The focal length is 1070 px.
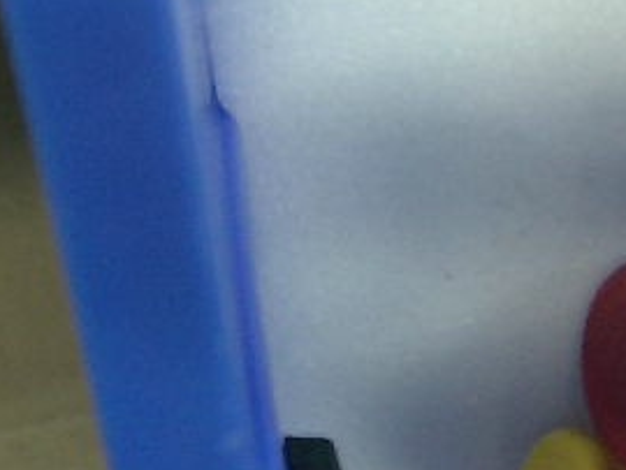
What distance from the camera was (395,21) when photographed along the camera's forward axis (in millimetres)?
173

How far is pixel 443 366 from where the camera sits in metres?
0.20

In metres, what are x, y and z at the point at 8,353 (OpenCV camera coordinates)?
(-0.094, 0.037, 0.325)

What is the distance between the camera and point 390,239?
0.622 feet

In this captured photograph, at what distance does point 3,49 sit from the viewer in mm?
293

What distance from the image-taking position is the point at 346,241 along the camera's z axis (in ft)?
0.62

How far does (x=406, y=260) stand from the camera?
0.19m

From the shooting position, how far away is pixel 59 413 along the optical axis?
33.5 centimetres

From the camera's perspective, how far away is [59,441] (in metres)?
0.34

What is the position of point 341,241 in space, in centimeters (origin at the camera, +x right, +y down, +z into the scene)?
(0.5, 0.1, 18.8)

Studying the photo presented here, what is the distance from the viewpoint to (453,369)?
20.3 cm
